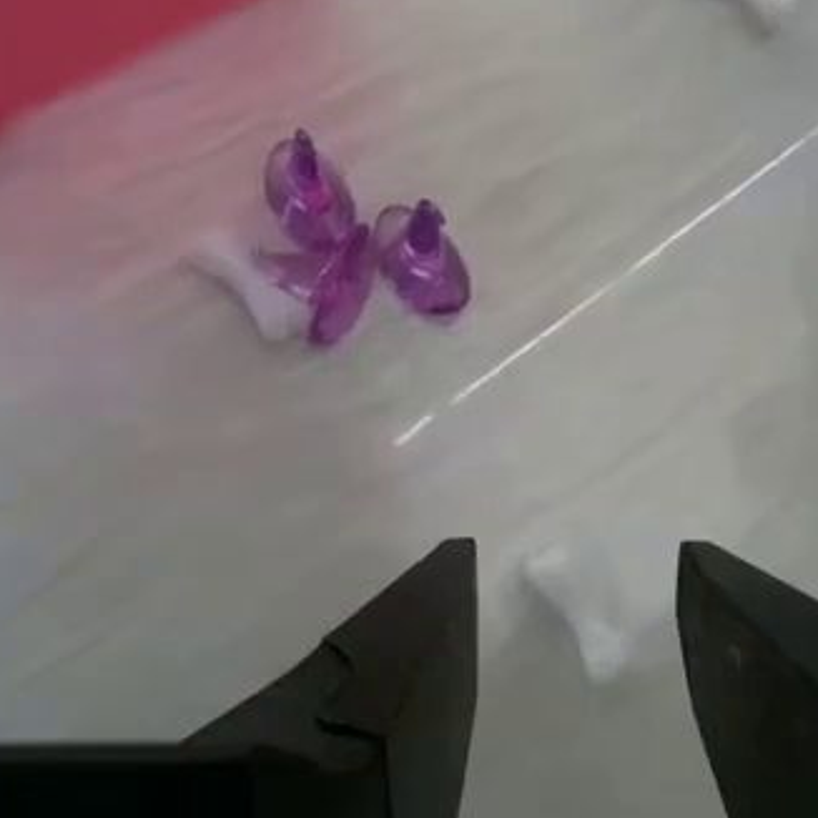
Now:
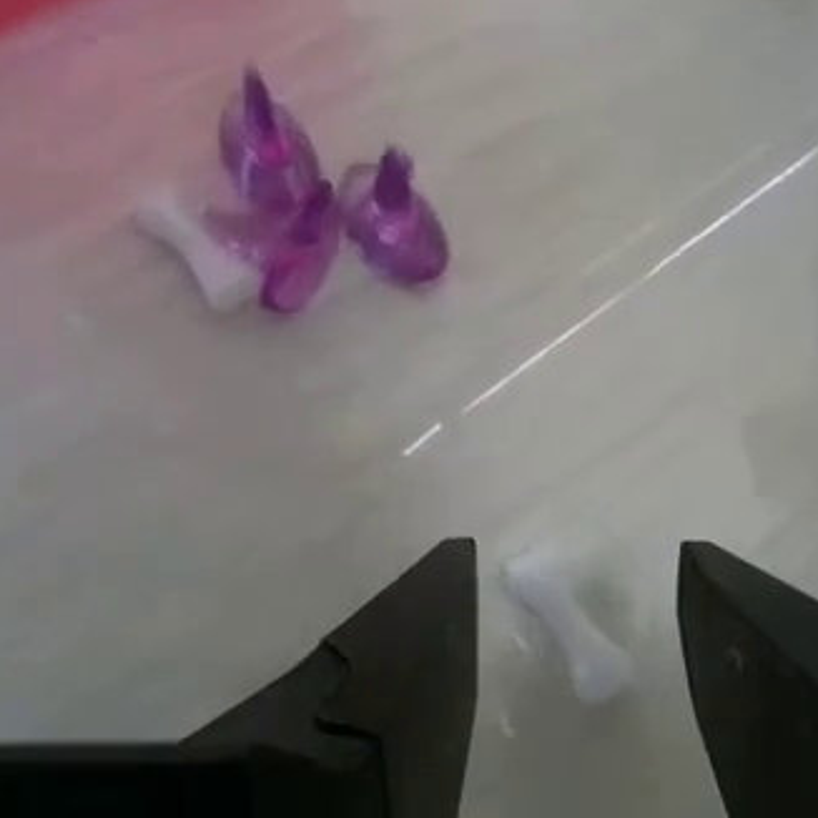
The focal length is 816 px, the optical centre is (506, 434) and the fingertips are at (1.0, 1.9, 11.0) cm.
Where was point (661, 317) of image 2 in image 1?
[657, 333]
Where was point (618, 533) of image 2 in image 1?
[618, 531]
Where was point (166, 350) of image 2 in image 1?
[224, 376]
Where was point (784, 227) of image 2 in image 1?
[766, 247]
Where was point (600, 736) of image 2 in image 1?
[600, 715]
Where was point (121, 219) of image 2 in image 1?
[179, 259]
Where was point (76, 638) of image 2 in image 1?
[141, 633]
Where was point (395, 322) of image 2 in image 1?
[424, 346]
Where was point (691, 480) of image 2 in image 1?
[683, 479]
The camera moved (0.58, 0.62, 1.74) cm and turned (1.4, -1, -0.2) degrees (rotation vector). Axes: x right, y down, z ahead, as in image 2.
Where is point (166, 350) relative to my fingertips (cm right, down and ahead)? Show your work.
Same point in image 1: (224, 376)
Lens distortion: small
With the camera's turn undone = (224, 376) rotated by (-1.4, 1, 0.2) degrees = (240, 395)
Parallax in x = 240 − 166 = 74 px
Pixels from centre = 240 − 506 = -266 px
Depth = (focal length × move right − pixels from centre × move ahead) / parallax = (816 × 0.58 − (-266) × 1.74) / 74 = (473.28 − (-462.84)) / 74 = 936.12 / 74 = 12.7 cm
Right of the camera = (x − centre x) × depth / focal length = (166 − 506) × 12.7 / 816 = -5.3 cm
Down from the camera = (y − centre y) × depth / focal length = (350 − 434) × 12.7 / 816 = -1.3 cm
From the fingertips = (right, down, depth) − fingertips = (-5.3, -1.3, 12.7) − (1.0, 1.9, 11.0) = (-6.3, -3.2, 1.7) cm
Is that point where the fingertips would close? no
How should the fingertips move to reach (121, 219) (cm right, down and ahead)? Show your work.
Same point in image 1: (179, 259)
Lens distortion: small
With the camera's turn undone = (179, 259) rotated by (-1.4, 1, 0.2) degrees = (198, 280)
Parallax in x = 198 − 121 = 77 px
Pixels from centre = 198 − 506 = -308 px
Depth = (focal length × move right − pixels from centre × move ahead) / parallax = (816 × 0.58 − (-308) × 1.74) / 77 = (473.28 − (-535.92)) / 77 = 1009.2 / 77 = 13.1 cm
Right of the camera = (x − centre x) × depth / focal length = (121 − 506) × 13.1 / 816 = -6.2 cm
Down from the camera = (y − centre y) × depth / focal length = (219 − 434) × 13.1 / 816 = -3.5 cm
From the fingertips = (right, down, depth) − fingertips = (-6.2, -3.5, 13.1) − (1.0, 1.9, 11.0) = (-7.2, -5.4, 2.1) cm
Is that point where the fingertips would close? no
